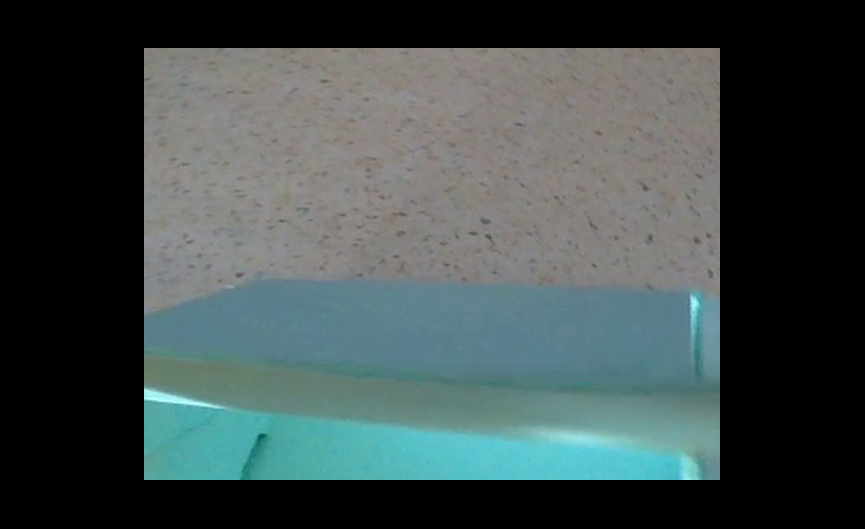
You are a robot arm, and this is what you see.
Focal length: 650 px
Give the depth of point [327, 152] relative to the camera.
0.325 m.
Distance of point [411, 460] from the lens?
0.205 m.
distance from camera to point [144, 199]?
0.305 m.
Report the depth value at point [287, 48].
0.381 m.
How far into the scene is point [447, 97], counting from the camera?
0.351 m.
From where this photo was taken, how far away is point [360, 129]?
0.334 m.
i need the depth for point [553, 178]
0.311 m.
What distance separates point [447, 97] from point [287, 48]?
0.104 m.
